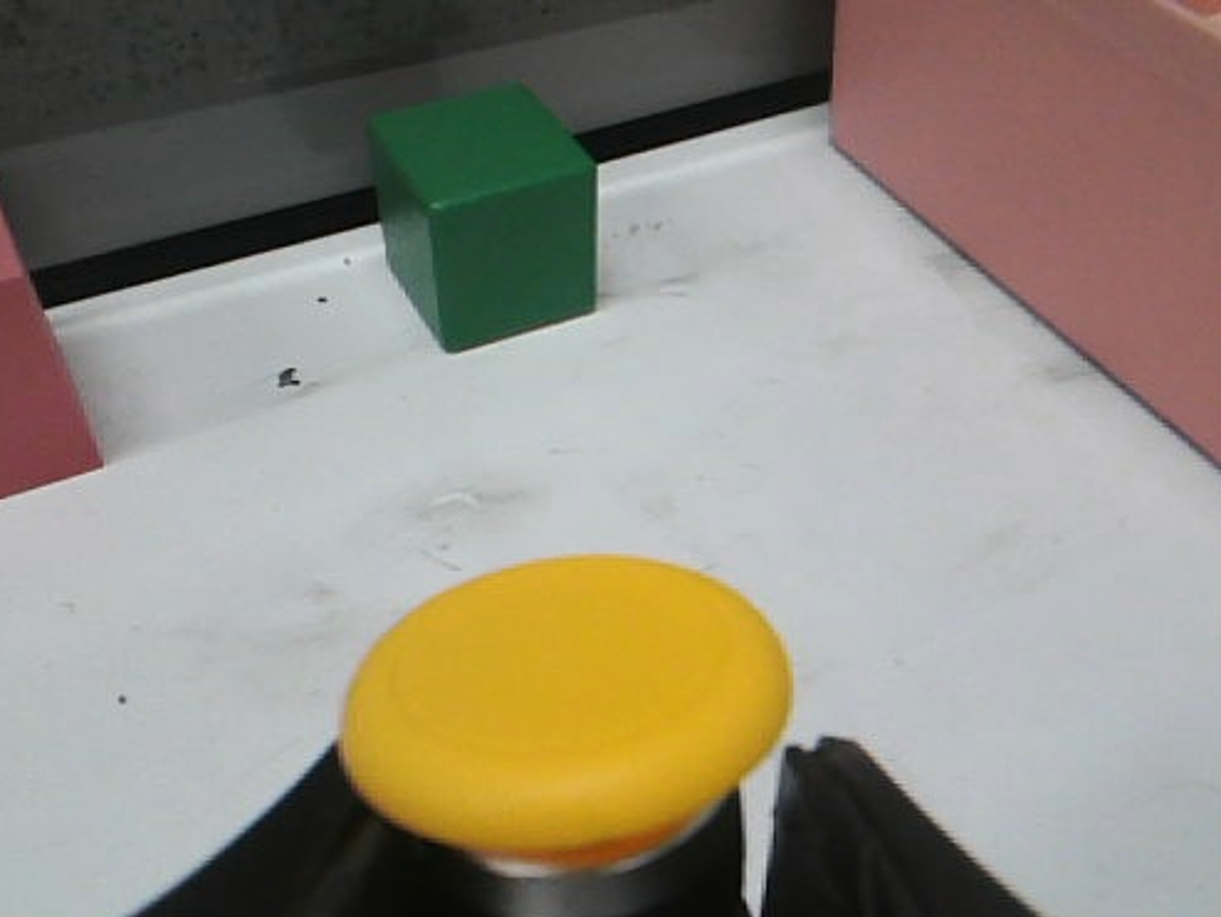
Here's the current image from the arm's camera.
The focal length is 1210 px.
| true width of the round yellow cap | 3.6 centimeters. |
| camera depth of the round yellow cap | 9.8 centimeters. |
